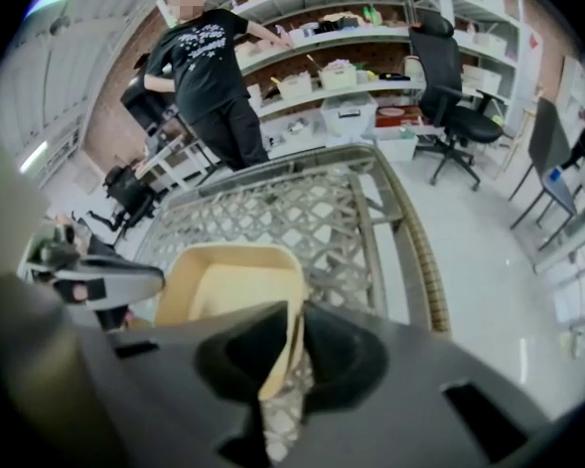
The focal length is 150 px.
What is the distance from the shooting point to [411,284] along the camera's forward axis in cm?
11.0

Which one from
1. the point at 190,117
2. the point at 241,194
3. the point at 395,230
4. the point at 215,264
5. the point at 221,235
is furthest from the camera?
the point at 190,117

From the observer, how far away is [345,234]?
0.166 m

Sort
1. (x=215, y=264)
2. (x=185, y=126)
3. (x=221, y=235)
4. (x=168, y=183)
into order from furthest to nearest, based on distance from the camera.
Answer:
(x=168, y=183) → (x=185, y=126) → (x=221, y=235) → (x=215, y=264)

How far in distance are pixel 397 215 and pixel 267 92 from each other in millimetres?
1538

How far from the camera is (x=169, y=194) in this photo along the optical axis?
8.079 ft

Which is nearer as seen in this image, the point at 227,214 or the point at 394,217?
the point at 394,217

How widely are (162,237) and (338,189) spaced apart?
432 mm

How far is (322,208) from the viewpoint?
7.77 inches

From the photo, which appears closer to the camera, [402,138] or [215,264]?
[215,264]

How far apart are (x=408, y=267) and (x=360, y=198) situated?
106 mm

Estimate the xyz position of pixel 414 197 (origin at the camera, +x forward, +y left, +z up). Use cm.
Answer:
(82.8, -83.9, 24.6)

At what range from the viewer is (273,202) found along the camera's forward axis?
0.779 feet

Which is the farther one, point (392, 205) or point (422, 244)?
point (392, 205)

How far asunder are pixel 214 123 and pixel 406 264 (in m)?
0.900

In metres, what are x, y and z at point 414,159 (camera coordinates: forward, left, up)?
(0.966, -1.048, 0.632)

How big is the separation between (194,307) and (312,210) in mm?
201

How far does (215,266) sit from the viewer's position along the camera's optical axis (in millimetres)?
173

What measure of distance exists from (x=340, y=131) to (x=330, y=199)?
1.140 metres

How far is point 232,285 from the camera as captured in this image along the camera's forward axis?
0.512 feet

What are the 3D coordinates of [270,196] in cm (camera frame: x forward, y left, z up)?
(24.8, 3.8, 6.5)

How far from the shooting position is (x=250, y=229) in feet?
0.736

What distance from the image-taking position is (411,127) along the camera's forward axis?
933 mm
